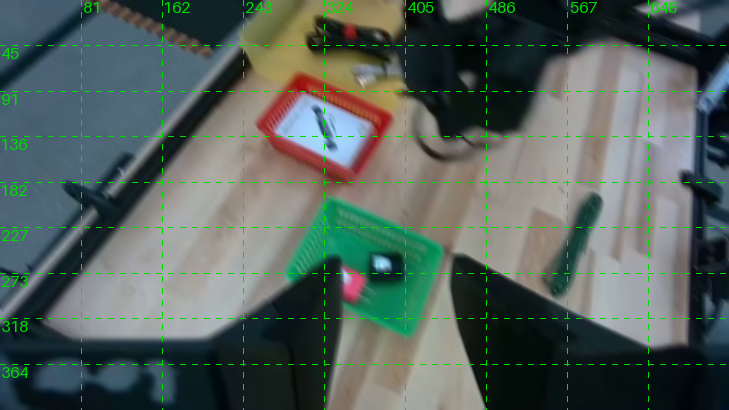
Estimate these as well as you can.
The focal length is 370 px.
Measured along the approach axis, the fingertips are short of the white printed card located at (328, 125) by 42.6 cm.
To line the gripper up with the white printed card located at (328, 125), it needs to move 6.6 cm left.
